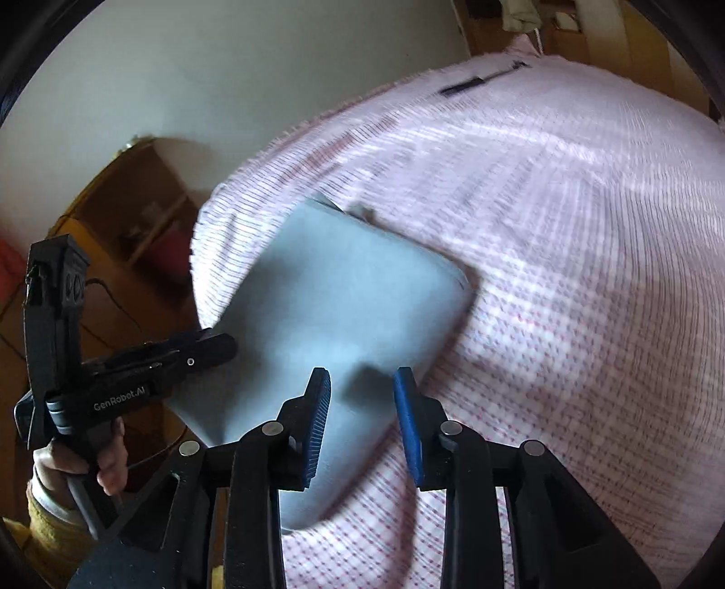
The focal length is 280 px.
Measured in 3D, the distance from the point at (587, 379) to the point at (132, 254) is 1311 mm.
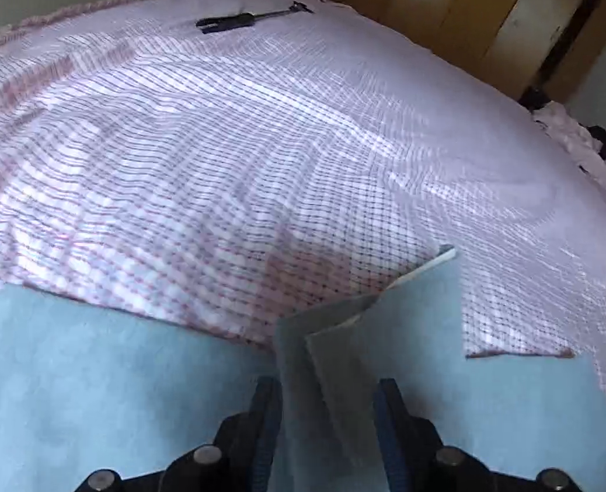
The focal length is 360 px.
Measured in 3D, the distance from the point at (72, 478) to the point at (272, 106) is 328 mm.
